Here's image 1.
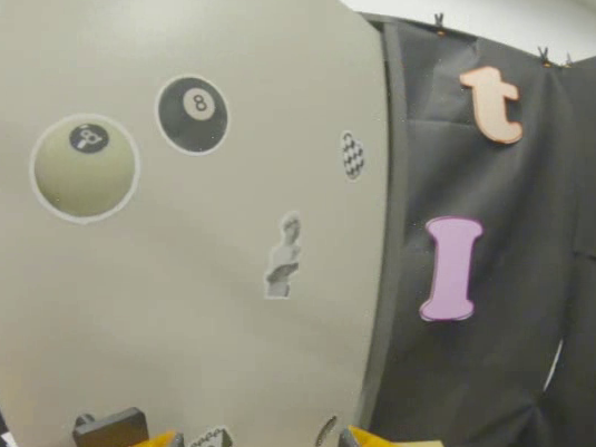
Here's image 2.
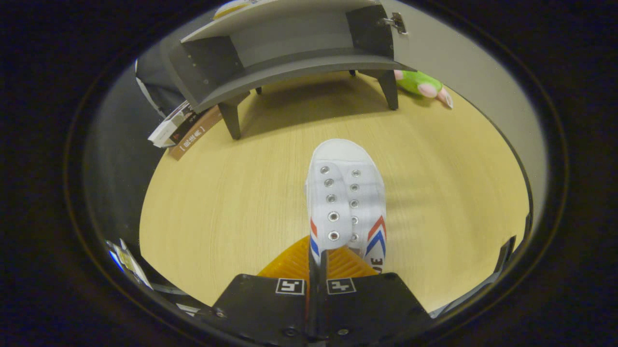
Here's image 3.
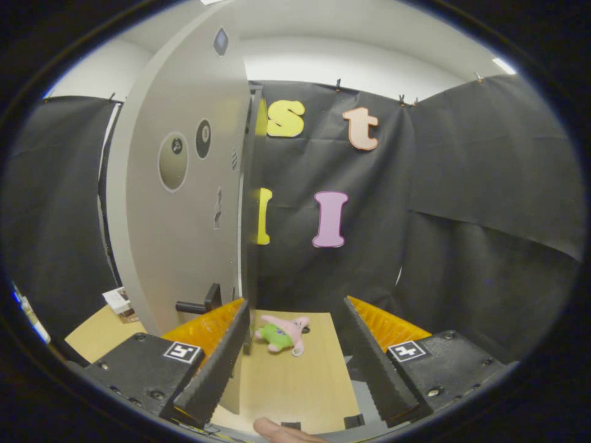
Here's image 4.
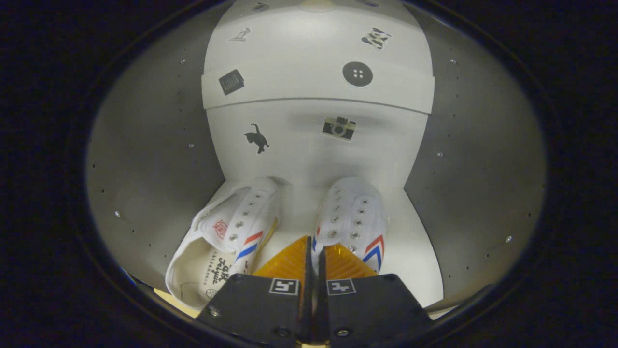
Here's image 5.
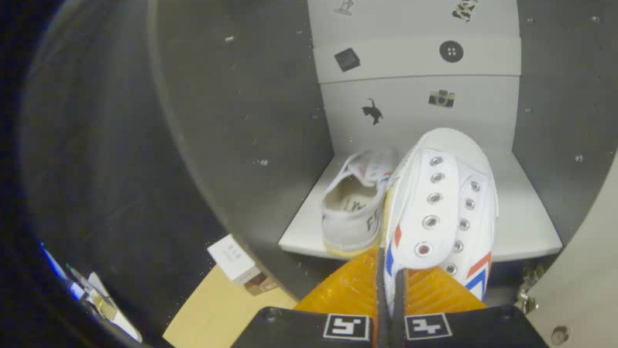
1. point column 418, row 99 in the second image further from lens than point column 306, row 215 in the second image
Yes
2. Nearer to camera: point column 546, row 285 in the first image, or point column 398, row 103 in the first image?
Pretty sure it's point column 398, row 103 in the first image.
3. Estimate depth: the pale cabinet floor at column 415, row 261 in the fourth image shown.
Looks like 12.9 cm.
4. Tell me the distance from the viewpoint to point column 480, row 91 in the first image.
Maybe 84.8 cm.
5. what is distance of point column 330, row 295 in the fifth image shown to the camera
About 10.0 cm.
